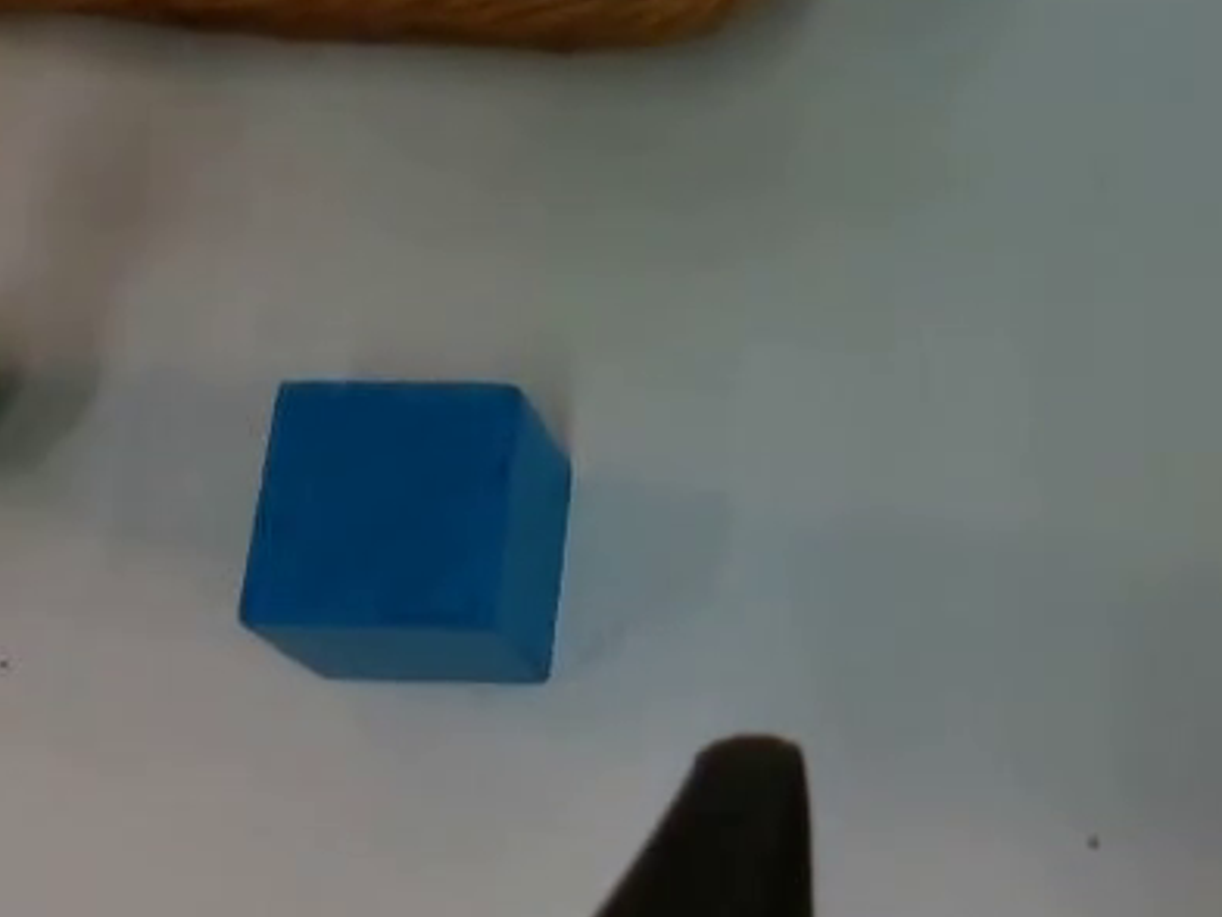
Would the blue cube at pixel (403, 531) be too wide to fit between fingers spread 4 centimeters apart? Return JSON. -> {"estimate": true}
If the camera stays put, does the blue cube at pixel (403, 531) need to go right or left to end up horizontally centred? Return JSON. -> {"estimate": "right"}
